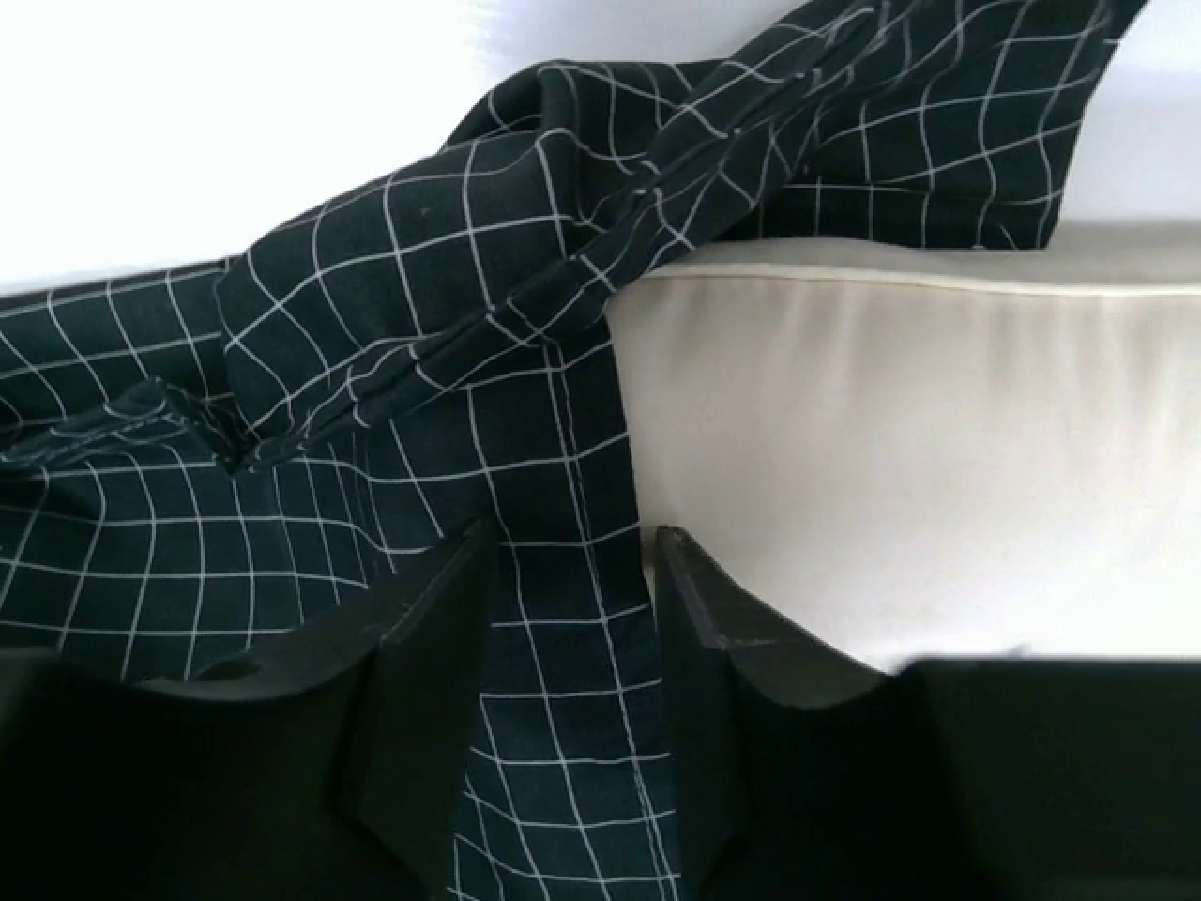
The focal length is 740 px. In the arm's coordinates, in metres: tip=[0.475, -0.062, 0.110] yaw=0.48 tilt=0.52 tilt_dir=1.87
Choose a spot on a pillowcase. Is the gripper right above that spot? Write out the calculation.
Pillowcase: at (434, 320)
Spot straight below the gripper: (568, 518)
Error right in the image ≈ -0.027 m
Error up in the image ≈ 0.041 m
Image right, in the arm's axes = (cos(yaw), sin(yaw)) = (cos(0.48), sin(0.48)) = (0.887, 0.462)
Image up, in the arm's axes = (-sin(yaw), cos(yaw)) = (-0.462, 0.887)
Move = error right × image right + error up × image up = -0.027 × (0.887, 0.462) + 0.041 × (-0.462, 0.887) = (-0.043, 0.024) m
Goal = tip + move = (0.475, -0.062) + (-0.043, 0.024) = (0.432, -0.038) m
Distance to move = √((-0.043)² + 0.024²) = 0.049 m
Lined up (within 0.02 m)? 0.049 ≥ 0.02, so no
